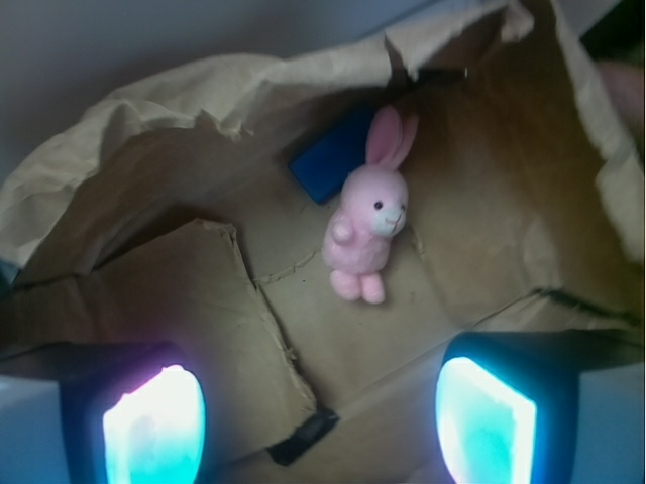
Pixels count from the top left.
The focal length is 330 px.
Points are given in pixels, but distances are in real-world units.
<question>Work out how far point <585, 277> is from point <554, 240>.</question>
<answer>3 cm</answer>
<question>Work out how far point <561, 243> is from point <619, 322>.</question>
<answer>5 cm</answer>
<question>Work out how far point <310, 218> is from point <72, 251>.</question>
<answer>14 cm</answer>
